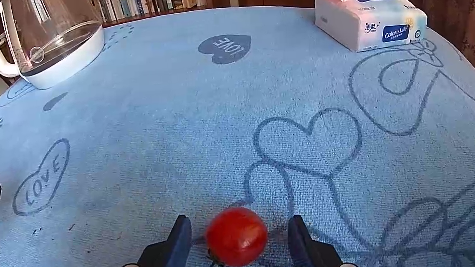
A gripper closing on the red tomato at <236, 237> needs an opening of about 1.1 inches.
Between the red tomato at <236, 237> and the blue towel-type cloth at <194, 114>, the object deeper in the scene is the blue towel-type cloth.
